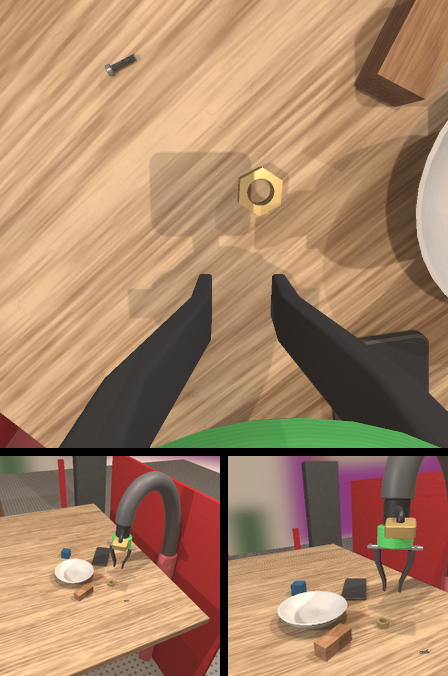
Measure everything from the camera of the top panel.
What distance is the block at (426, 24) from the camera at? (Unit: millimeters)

165 mm.

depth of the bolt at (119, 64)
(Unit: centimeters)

18.6 cm.

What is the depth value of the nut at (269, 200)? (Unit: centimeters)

20.1 cm.

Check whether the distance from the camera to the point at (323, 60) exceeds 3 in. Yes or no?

Yes.

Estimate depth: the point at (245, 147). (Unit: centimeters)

20.3 cm.

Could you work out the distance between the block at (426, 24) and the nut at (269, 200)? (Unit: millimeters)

118 mm.

